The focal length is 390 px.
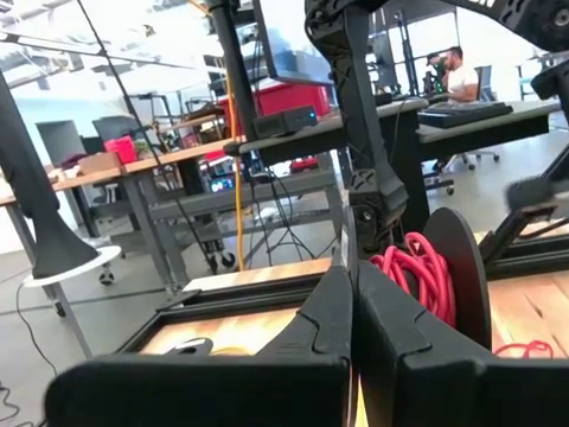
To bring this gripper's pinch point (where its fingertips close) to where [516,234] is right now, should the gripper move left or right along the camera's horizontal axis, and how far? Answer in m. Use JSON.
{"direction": "right", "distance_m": 0.292}

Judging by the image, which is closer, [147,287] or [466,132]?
[466,132]

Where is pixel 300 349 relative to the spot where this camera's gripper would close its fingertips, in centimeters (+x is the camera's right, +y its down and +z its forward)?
(-1.6, 0.1, -4.8)

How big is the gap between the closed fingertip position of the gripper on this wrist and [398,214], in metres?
0.44

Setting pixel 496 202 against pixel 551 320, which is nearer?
pixel 551 320

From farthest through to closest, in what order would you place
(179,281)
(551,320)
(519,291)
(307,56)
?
(179,281), (307,56), (519,291), (551,320)

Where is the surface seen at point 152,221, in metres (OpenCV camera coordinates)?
(-0.832, 0.050, 2.504)

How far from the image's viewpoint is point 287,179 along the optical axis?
204.7cm

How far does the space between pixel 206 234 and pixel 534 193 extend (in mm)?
2477

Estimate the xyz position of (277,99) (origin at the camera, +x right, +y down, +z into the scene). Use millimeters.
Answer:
(-23, -452, 1528)

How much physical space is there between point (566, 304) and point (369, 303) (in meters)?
0.46

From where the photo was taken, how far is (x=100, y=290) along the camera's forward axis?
11.078 ft

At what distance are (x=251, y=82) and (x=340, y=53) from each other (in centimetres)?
54.6

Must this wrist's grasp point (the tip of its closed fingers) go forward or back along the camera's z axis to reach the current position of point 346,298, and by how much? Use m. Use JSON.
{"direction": "back", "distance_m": 0.028}

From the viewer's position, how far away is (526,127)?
2.730 feet

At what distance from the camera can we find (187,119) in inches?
91.11

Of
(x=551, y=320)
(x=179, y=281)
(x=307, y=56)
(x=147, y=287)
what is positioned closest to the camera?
(x=551, y=320)

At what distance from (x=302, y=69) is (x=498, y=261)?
0.66 m

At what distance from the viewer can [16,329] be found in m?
2.96

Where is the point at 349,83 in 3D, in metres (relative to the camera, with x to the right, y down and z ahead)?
(0.083, -0.165, 0.485)

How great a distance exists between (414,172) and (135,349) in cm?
67.6

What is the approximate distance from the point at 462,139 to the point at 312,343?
91.6 cm

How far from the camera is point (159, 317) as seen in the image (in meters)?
0.65

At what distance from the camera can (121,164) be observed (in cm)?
239.3

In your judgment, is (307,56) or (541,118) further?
(307,56)

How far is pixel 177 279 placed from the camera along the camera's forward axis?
103.87 inches

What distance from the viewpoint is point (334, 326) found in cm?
6.7
